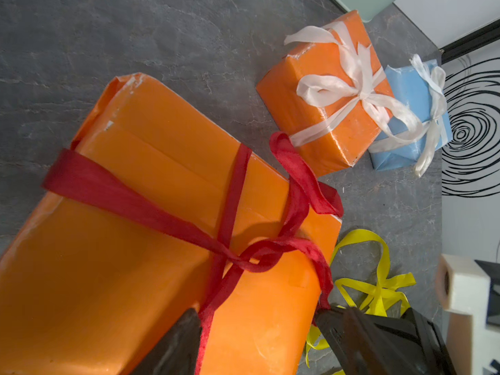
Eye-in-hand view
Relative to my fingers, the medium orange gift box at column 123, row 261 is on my left.
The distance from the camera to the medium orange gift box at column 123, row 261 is 11cm.
